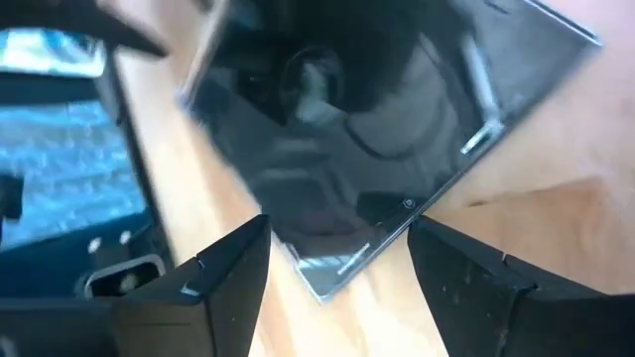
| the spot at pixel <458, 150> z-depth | 10.2cm |
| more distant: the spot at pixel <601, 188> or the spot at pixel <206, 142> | the spot at pixel <206, 142> |
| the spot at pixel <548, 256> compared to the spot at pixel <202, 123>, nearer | the spot at pixel <548, 256> |
